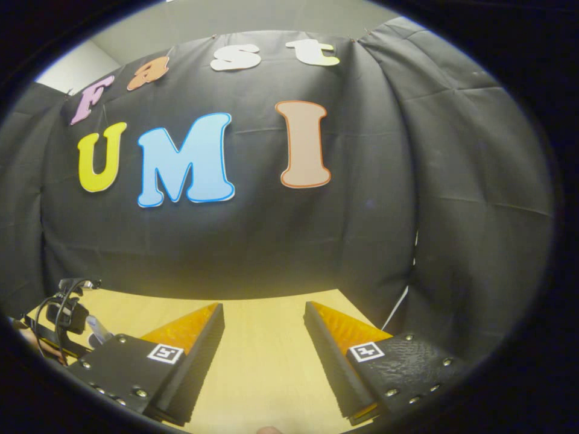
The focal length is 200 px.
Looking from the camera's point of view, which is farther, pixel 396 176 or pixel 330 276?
pixel 330 276

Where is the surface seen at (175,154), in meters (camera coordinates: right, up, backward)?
(-0.353, 0.233, -0.508)

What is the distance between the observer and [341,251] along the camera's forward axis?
592mm

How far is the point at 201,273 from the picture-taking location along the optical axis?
55.1cm

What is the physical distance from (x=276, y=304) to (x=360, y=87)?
0.899 meters

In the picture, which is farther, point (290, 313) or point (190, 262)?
point (190, 262)

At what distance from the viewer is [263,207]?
1.795 feet

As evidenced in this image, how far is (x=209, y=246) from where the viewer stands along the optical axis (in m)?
0.545

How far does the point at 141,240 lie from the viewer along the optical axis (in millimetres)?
524

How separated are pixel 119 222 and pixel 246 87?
0.715m

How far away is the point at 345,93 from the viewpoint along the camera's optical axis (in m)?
0.545

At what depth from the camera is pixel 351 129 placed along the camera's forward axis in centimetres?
55.7

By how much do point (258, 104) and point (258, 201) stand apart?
1.174 feet

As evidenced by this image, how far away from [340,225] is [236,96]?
584 mm

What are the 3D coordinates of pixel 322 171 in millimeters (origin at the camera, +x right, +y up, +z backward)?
(101, 152, -555)

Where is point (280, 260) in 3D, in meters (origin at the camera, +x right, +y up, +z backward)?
(-0.025, -0.150, -0.574)

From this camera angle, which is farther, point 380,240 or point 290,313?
point 380,240

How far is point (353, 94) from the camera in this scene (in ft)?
1.783

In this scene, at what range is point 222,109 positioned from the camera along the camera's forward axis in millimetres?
507

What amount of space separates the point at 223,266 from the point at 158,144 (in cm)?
51.8

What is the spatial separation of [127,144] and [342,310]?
965mm
